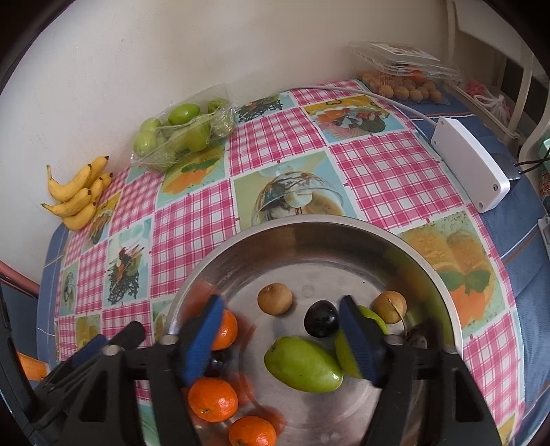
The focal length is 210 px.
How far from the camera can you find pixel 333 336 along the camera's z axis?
0.15 m

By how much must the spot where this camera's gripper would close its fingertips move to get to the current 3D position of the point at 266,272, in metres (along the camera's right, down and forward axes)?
(-0.012, -0.009, 0.056)

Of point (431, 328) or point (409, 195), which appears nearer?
point (431, 328)

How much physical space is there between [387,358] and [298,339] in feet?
0.25

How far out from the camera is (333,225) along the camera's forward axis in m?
0.16

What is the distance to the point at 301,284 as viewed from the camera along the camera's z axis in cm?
17.5

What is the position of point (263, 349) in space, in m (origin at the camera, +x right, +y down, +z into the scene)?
(-0.013, 0.090, 0.161)

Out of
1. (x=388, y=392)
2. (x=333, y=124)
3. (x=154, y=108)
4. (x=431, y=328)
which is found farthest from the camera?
(x=154, y=108)

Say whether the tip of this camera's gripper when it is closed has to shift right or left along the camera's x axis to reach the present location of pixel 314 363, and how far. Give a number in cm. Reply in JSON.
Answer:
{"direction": "right", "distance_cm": 2.1}

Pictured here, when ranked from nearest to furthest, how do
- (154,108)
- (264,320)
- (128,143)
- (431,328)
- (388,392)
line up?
(388,392) → (431,328) → (264,320) → (154,108) → (128,143)

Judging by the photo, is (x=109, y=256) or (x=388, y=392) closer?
(x=388, y=392)

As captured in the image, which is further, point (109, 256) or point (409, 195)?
point (109, 256)

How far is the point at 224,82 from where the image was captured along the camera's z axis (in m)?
0.30

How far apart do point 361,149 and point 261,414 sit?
29.4 cm

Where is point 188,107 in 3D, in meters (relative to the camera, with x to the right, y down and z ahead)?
(-0.146, -0.219, 0.270)

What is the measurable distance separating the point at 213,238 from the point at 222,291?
6.5 centimetres

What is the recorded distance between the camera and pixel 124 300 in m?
0.22

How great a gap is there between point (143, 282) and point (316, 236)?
21.5cm

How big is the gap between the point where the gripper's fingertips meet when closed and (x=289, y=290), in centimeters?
4.7

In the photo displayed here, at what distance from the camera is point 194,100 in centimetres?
30.4

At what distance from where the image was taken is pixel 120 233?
0.897ft

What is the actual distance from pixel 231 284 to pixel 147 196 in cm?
22.6

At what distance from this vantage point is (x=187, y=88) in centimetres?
29.1

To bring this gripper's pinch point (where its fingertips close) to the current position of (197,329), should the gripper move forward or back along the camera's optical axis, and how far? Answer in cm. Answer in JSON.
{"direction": "back", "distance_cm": 4.3}

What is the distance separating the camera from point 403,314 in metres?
0.13

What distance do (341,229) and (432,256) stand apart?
0.09 m

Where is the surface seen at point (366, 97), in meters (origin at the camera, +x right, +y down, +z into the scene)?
(0.147, -0.241, 0.269)
